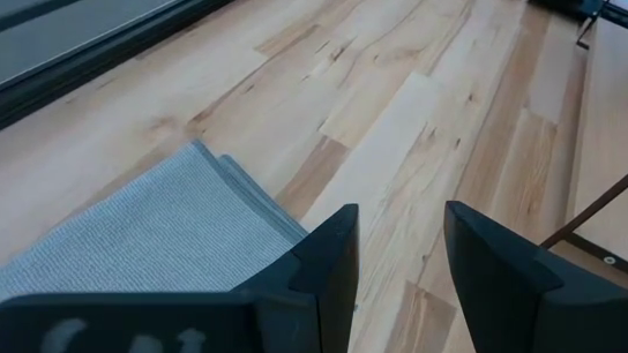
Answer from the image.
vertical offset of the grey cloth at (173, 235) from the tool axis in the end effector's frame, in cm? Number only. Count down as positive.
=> 7.6
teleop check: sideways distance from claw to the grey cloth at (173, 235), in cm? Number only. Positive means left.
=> 13.5
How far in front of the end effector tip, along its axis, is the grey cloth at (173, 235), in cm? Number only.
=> 11.1
